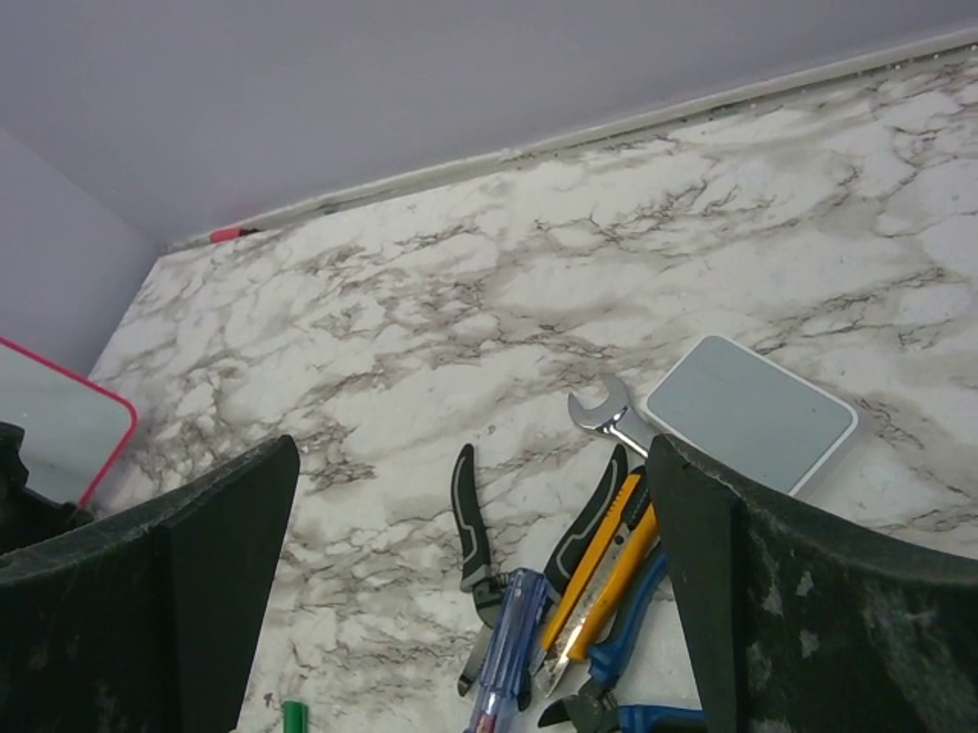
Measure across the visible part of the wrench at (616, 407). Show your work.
Actual size ≈ 3.5 cm
Edges: (604, 433), (627, 387)
Size in the image = √((627 - 604)² + (433 - 387)²) = 51 px
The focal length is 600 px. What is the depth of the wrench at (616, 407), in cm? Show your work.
Depth = focal length · actual size / size in the image = 600 · 3.5 / 51 = 41.2 cm
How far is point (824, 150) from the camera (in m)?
0.437
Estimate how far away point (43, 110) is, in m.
0.734
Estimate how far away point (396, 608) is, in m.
0.406
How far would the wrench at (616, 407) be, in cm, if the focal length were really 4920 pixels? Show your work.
Depth = focal length · actual size / size in the image = 4920 · 3.5 / 51 = 337.6 cm
